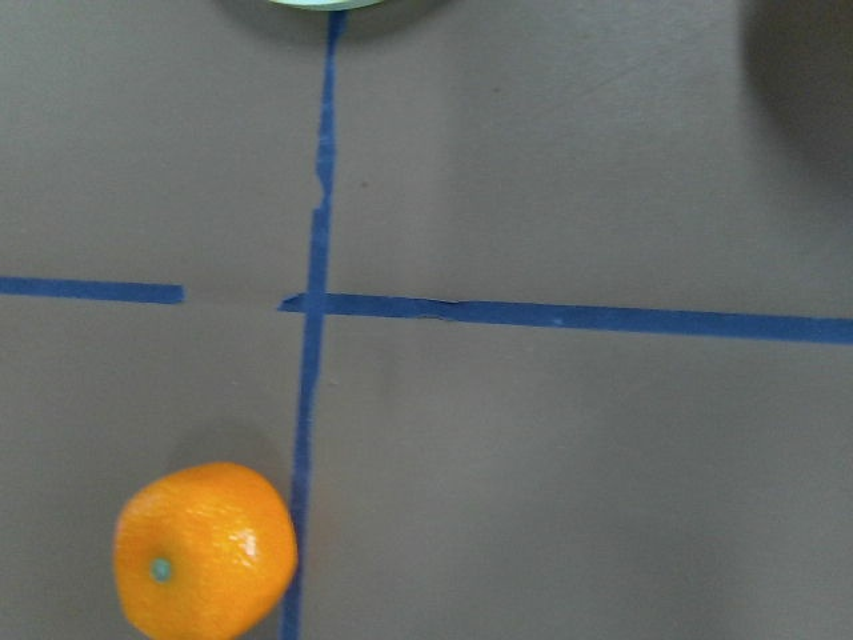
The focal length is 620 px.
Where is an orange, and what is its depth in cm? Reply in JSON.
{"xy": [205, 539], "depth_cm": 24.4}
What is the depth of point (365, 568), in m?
0.282
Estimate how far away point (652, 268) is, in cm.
26.0
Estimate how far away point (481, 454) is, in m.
0.272
